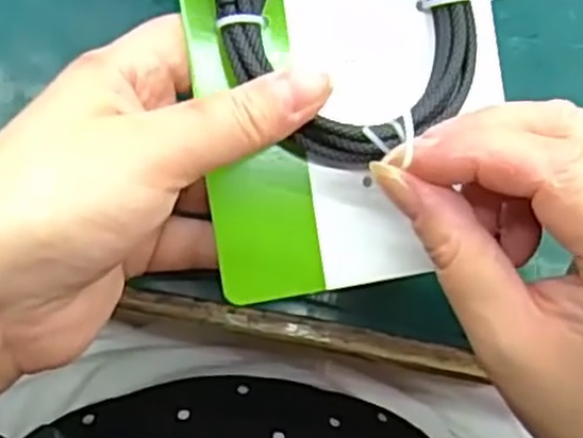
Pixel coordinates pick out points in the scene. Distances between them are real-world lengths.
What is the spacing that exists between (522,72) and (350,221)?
4.31 inches

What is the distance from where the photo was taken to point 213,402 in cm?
38.9

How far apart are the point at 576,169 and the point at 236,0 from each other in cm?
10.8

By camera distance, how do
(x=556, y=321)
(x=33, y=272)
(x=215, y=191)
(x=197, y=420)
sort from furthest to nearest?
(x=197, y=420) > (x=215, y=191) > (x=556, y=321) > (x=33, y=272)

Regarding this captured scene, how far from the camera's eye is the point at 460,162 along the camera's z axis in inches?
8.37

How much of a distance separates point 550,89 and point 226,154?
0.16 metres

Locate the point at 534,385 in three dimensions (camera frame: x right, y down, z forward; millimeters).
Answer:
(66, 45, 222)

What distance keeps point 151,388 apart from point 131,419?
19 mm

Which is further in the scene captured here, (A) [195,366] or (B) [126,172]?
(A) [195,366]

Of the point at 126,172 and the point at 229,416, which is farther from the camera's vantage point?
the point at 229,416

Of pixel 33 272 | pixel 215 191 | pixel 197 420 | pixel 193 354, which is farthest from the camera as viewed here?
pixel 193 354

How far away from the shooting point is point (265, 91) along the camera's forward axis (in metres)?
0.23

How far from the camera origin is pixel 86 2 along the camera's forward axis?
0.30 m

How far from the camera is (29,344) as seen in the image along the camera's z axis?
21.0cm

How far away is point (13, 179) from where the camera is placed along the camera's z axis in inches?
7.78

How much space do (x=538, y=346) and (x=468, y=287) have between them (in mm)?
24

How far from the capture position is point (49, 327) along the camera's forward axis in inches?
8.33

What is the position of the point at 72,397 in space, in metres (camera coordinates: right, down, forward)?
(-0.107, 0.087, 0.405)

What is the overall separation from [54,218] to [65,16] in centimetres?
13.1

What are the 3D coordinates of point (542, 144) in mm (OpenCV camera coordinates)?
(64, -19, 207)

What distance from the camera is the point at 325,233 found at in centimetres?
25.5

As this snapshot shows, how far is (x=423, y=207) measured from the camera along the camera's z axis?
0.732ft

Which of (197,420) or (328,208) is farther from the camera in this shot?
(197,420)
